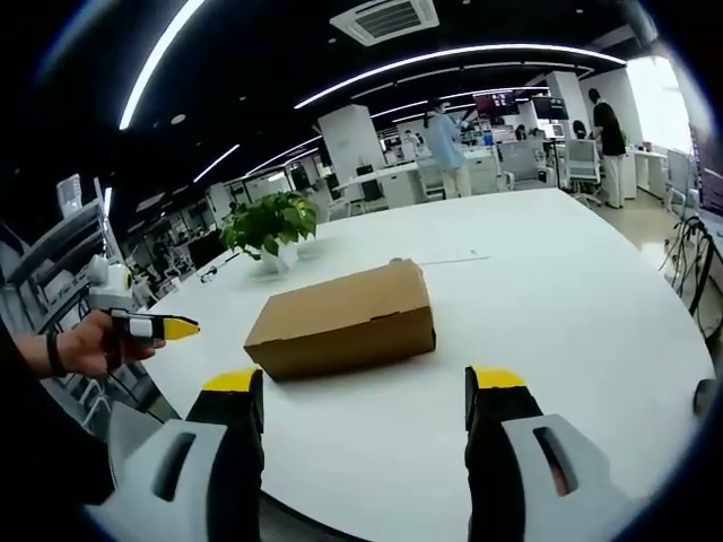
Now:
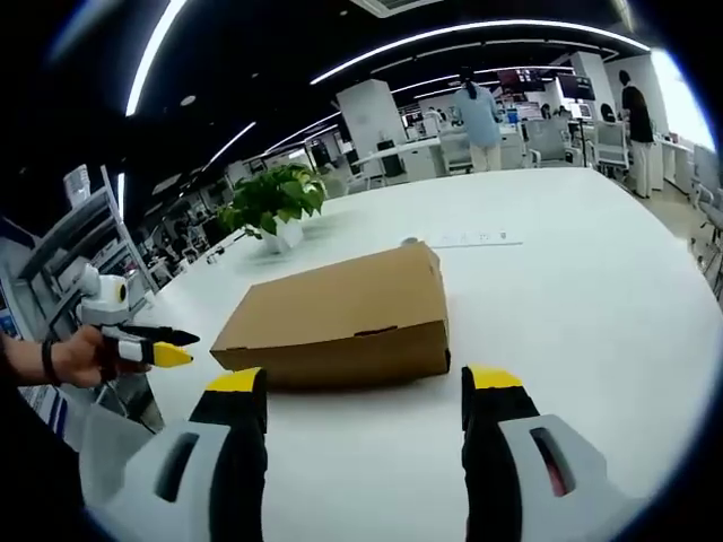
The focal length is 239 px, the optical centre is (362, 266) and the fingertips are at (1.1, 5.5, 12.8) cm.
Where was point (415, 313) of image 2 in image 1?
[410, 304]
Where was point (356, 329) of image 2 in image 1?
[370, 316]
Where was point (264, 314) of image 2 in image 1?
[286, 316]
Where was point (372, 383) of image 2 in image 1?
[377, 362]
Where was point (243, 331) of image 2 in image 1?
[271, 328]
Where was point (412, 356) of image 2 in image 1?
[408, 336]
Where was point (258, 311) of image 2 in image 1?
[279, 314]
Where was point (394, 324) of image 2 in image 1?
[397, 310]
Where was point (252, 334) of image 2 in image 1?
[281, 330]
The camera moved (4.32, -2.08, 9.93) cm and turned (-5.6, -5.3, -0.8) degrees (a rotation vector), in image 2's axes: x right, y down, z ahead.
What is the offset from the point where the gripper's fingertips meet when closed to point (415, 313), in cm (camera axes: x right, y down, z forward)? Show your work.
Same point in image 1: (410, 304)
Lens distortion: small
Without the rotation = (410, 304) rotated by (5.6, 5.3, 0.8) degrees = (432, 282)
Parallax in y = 282 - 313 = -31 px
Pixels from centre = 282 - 266 = 16 px
Depth = (focal length * move down - pixels from centre * move ahead) / parallax = (239 * (-2.08) - 16 * 9.93) / (-31) = (-497.12 - 158.88) / (-31) = -656 / (-31) = 21.2 cm
Right of the camera ≈ 4.9 cm
Down from the camera ≈ 4.3 cm
From the fingertips = (right, down, depth) - fingertips = (4.9, 4.3, 21.2) - (1.1, 5.5, 12.8) = (3.8, -1.2, 8.4) cm
Between the fingers? no
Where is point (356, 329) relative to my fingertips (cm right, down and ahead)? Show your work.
Same point in image 1: (370, 316)
Lens distortion: small
Without the rotation = (370, 316) rotated by (5.6, 5.3, 0.8) degrees = (391, 293)
Parallax in y = 293 - 329 = -36 px
Pixels from centre = 293 - 266 = 27 px
Depth = (focal length * move down - pixels from centre * move ahead) / parallax = (239 * (-2.08) - 27 * 9.93) / (-36) = (-497.12 - 268.11) / (-36) = -765.23 / (-36) = 21.3 cm
Right of the camera = (x - centre x) * depth / focal length = (356 - 362) * 21.3 / 239 = -0.5 cm
Down from the camera = (y - centre y) * depth / focal length = (329 - 266) * 21.3 / 239 = 5.6 cm
From the fingertips = (right, down, depth) - fingertips = (-0.5, 5.6, 21.3) - (1.1, 5.5, 12.8) = (-1.6, 0.1, 8.5) cm
Between the fingers? no
